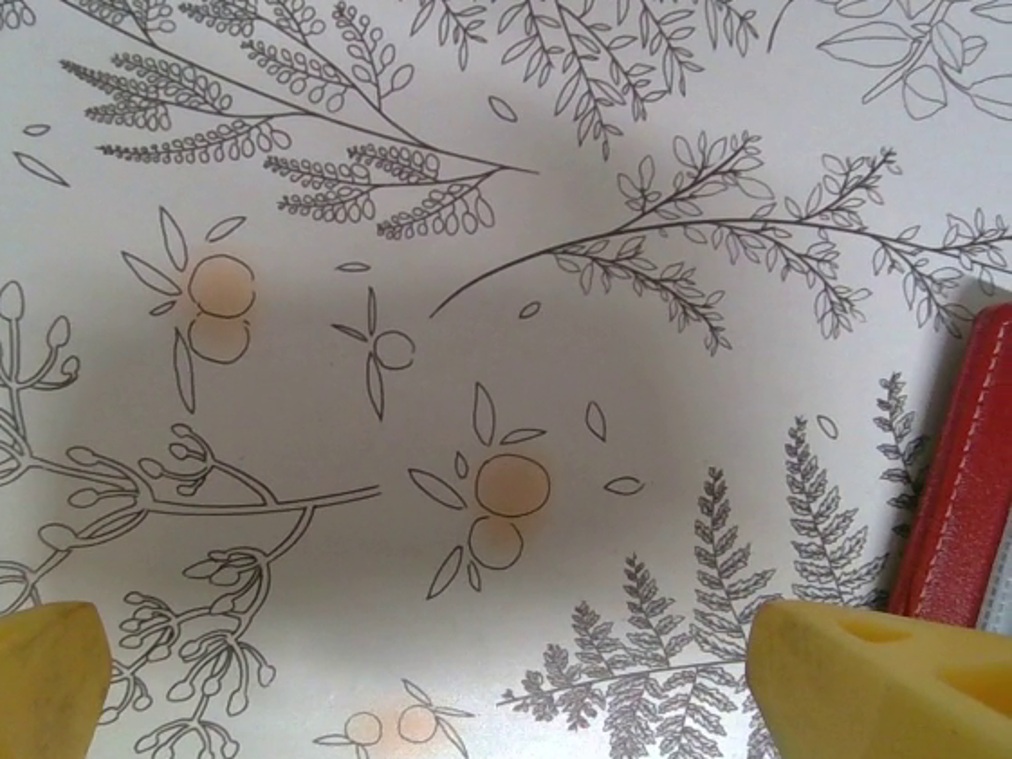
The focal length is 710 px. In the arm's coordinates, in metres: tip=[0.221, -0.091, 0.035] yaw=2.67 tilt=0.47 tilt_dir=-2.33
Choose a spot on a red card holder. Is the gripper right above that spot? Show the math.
Red card holder: pixel (962, 516)
Where the gripper would land: (432, 576)
Error right in the image ≈ 0.092 m
Error up in the image ≈ 0.007 m
Image right, in the arm's axes = (cos(yaw), sin(yaw)) = (cos(2.67), sin(2.67)) = (-0.891, 0.454)
Image up, in the arm's axes = (-sin(yaw), cos(yaw)) = (-0.454, -0.891)
Move = error right × image right + error up × image up = 0.092 × (-0.891, 0.454) + 0.007 × (-0.454, -0.891) = (-0.085, 0.036) m
New position = tip + move = (0.221, -0.091) + (-0.085, 0.036) = (0.136, -0.055) m
Length of the move = √((-0.085)² + 0.036²) = 0.092 m
Lined up (within 0.02 m)? 0.092 ≥ 0.02, so no
